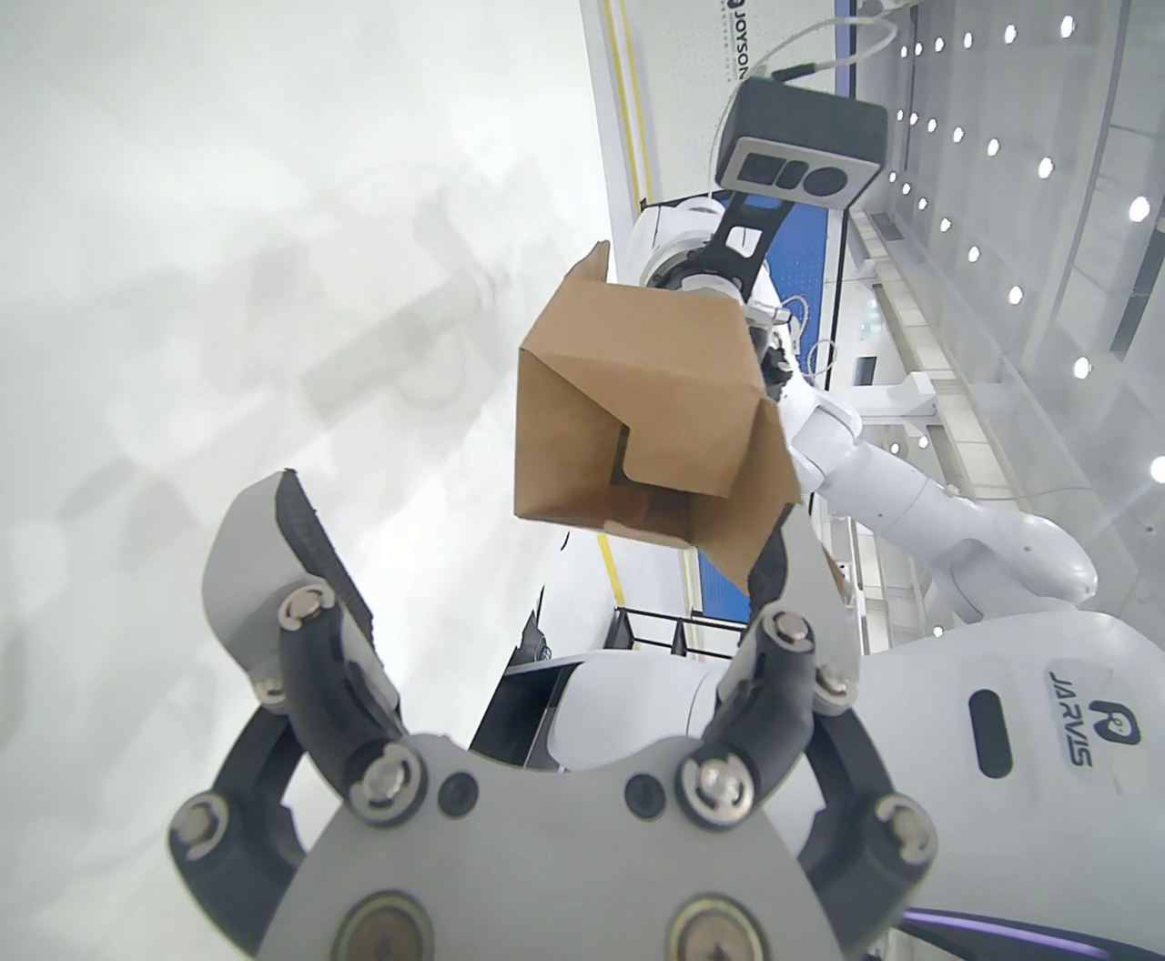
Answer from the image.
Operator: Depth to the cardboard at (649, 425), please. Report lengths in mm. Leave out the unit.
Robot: 151
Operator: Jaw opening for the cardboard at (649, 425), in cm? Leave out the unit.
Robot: 9.1
